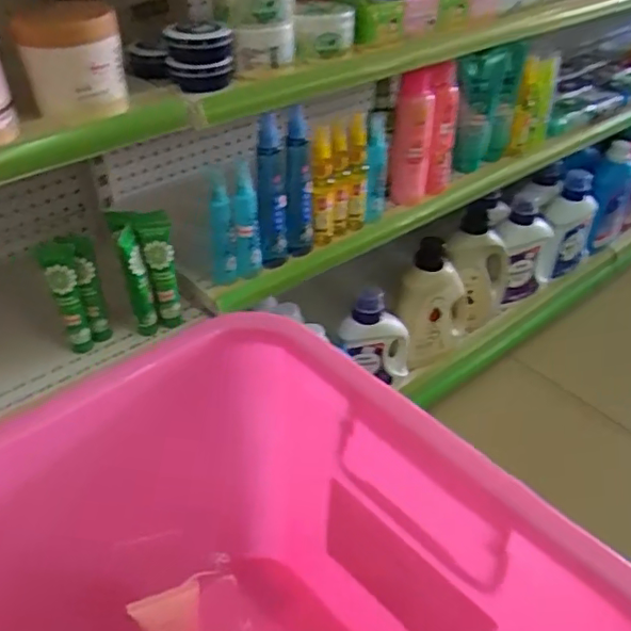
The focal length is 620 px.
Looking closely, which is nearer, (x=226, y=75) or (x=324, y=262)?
(x=226, y=75)

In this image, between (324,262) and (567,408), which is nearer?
(324,262)

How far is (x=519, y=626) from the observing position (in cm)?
40.0

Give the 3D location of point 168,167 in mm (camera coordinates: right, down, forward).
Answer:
(-264, -265, 1118)

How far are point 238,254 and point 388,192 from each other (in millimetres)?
330

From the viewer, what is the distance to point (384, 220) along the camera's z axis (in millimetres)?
1021

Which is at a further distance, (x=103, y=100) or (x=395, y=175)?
(x=395, y=175)

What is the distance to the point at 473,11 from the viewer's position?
0.87 metres

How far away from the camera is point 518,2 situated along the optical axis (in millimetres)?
937

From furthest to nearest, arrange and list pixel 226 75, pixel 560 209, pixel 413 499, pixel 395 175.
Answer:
pixel 560 209 > pixel 395 175 > pixel 226 75 > pixel 413 499

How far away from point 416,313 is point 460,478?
33.25 inches

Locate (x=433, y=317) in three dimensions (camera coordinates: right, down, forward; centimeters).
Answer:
(23.2, 0.3, 122.6)

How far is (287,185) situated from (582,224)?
84.1cm

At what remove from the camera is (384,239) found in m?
1.02

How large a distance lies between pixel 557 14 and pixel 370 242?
0.46 meters

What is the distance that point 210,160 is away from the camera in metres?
1.17

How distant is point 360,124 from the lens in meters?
0.90

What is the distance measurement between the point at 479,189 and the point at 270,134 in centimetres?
50.8

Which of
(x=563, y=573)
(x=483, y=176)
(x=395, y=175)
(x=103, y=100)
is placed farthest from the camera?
(x=483, y=176)

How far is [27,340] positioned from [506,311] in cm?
100.6

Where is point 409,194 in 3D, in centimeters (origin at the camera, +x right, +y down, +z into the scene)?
(16.1, -20.6, 106.1)

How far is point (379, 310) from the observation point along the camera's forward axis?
44.68 inches

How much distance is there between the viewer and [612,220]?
1566 millimetres
